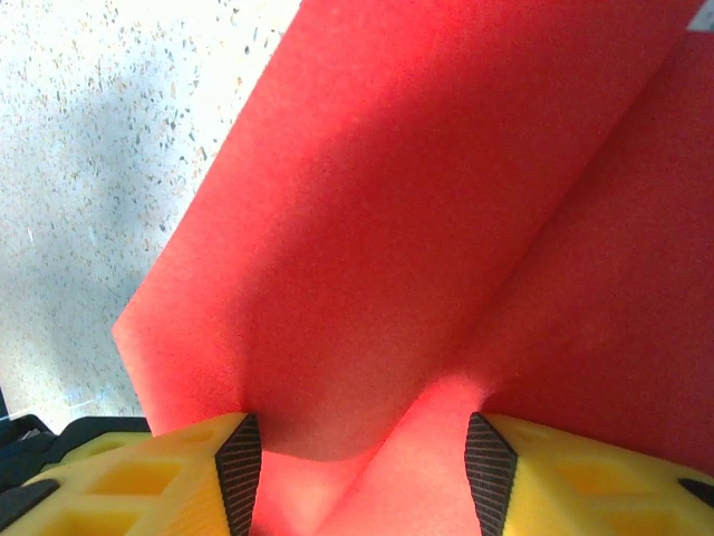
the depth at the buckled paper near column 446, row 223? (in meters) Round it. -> about 0.08 m
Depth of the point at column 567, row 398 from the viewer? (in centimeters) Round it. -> about 8 cm
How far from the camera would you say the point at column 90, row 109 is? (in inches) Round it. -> about 8 in
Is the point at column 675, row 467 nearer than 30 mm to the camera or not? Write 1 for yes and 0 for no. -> 0
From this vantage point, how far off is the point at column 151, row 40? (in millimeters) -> about 148 mm
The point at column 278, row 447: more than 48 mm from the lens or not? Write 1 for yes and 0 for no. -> 1
